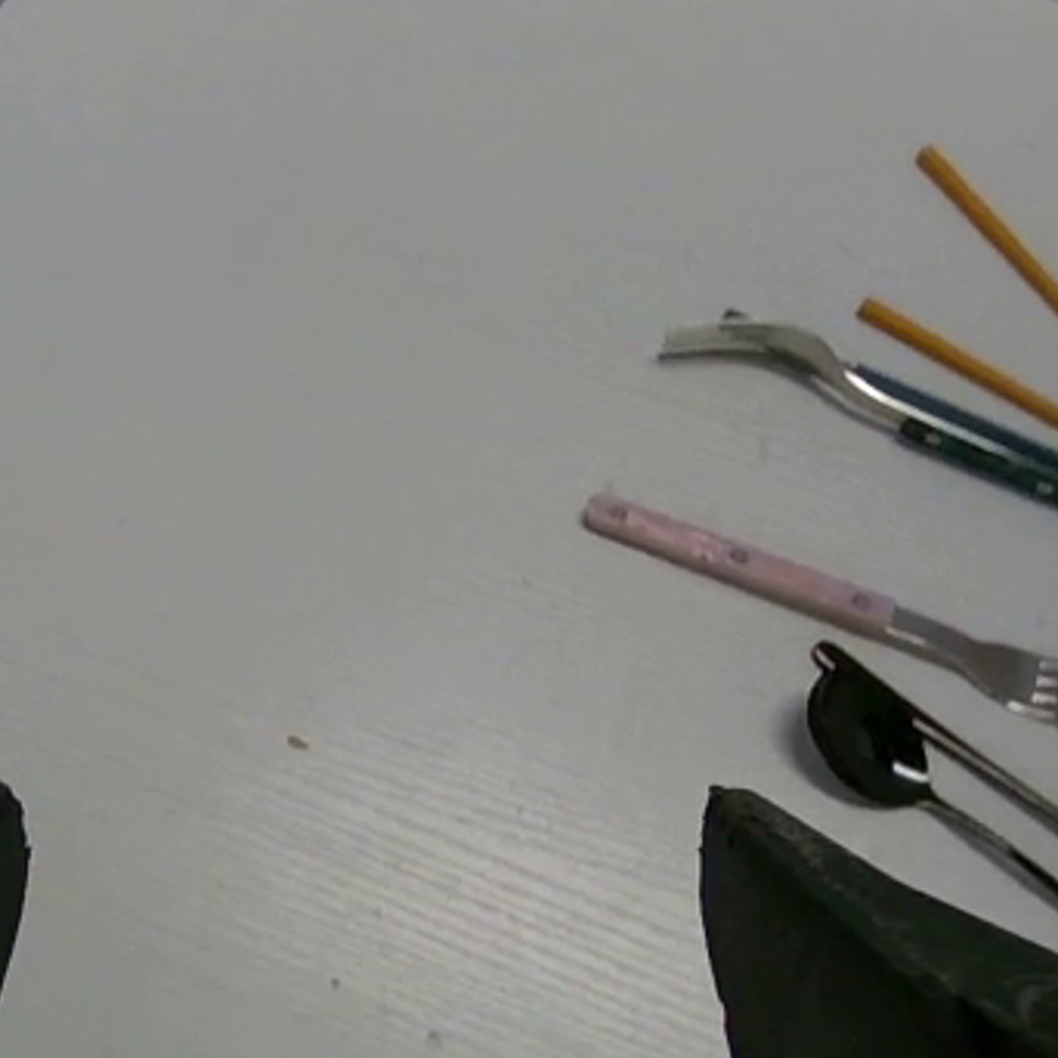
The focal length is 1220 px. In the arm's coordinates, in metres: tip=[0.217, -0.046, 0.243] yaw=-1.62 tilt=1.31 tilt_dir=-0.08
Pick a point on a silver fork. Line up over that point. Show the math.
Silver fork: at (799, 344)
Spot straight below the gripper: (315, 1052)
Error right in the picture ~ 0.181 m
Error up in the picture ~ 0.266 m
Picture right, in the arm's axes = (cos(yaw), sin(yaw)) = (cos(-1.62), sin(-1.62)) = (-0.049, -0.999)
Picture up, in the arm's axes = (-sin(yaw), cos(yaw)) = (0.999, -0.049)
Move = error right * picture right + error up * picture up = 0.181 * (-0.049, -0.999) + 0.266 * (0.999, -0.049) = (0.257, -0.194) m
New position = tip + move = (0.217, -0.046) + (0.257, -0.194) = (0.474, -0.240) m
Length of the move = sqrt(0.257**2 + (-0.194)**2) = 0.322 m
Lined up already (within 0.02 m)? 0.322 >= 0.02, so no
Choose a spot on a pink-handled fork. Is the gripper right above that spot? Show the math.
Pink-handled fork: at (796, 583)
Spot straight below the gripper: (315, 1052)
Error right in the picture ~ 0.167 m
Error up in the picture ~ 0.161 m
Picture right, in the arm's axes = (cos(yaw), sin(yaw)) = (cos(-1.62), sin(-1.62)) = (-0.049, -0.999)
Picture up, in the arm's axes = (-sin(yaw), cos(yaw)) = (0.999, -0.049)
Move = error right * picture right + error up * picture up = 0.167 * (-0.049, -0.999) + 0.161 * (0.999, -0.049) = (0.153, -0.175) m
New position = tip + move = (0.217, -0.046) + (0.153, -0.175) = (0.370, -0.221) m
Length of the move = sqrt(0.153**2 + (-0.175)**2) = 0.232 m
Lined up (within 0.02 m)? 0.232 >= 0.02, so no
